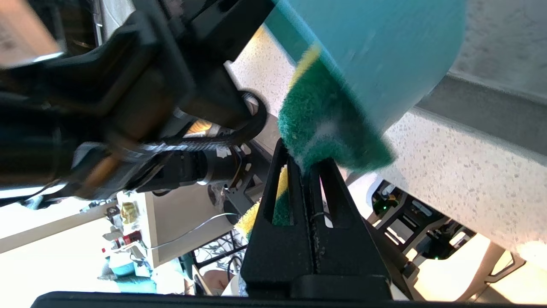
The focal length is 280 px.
Query: Find how much deeper the spot at [451, 208] is than the spot at [282, 247] in this image. I need it in cm. Answer in a sentence.
Result: The depth gap between the spot at [282, 247] and the farther spot at [451, 208] is 24.9 centimetres.
Query: Checking: how far is the spot at [96, 263] from my camera right now, in cm? Answer in a sentence.
Result: Relative to the camera, the spot at [96, 263] sits at a depth of 364.4 centimetres.
Query: What's the camera depth reading for the spot at [108, 285], in cm? Answer in a sentence.
Result: The spot at [108, 285] appears at a camera distance of 364.6 centimetres.
Query: Can you measure the spot at [282, 247] to the spot at [77, 224], in cm? Answer in a sentence.
Result: Measured in 3D, the distance from the spot at [282, 247] to the spot at [77, 224] is 457.0 centimetres.
